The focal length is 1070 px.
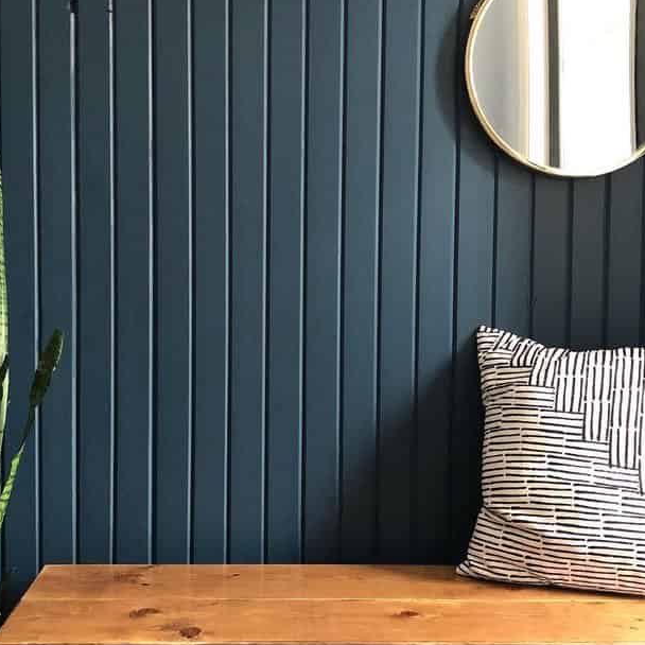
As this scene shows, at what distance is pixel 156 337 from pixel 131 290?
0.36 ft

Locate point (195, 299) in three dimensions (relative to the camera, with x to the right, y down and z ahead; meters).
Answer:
(-0.26, -0.05, 2.15)

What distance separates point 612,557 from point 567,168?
758mm

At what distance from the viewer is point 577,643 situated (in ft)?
5.58

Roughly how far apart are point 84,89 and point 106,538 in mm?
907

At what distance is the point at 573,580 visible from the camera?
1952 millimetres

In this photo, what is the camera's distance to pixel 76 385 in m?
2.14

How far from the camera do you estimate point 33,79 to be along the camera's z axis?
6.92ft

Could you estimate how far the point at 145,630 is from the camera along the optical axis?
5.67 ft

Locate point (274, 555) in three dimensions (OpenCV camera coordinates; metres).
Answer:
(-0.10, 0.48, 2.18)

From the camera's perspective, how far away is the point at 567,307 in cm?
220

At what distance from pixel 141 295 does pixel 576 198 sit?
90 centimetres

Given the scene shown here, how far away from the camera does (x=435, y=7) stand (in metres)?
2.15

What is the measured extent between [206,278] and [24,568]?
0.70 m

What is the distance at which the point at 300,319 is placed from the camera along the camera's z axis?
2.16 m

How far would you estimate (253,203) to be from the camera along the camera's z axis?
2.14 metres

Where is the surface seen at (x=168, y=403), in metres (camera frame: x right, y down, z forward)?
(-0.31, 0.16, 2.15)

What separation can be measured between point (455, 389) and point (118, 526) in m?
0.74
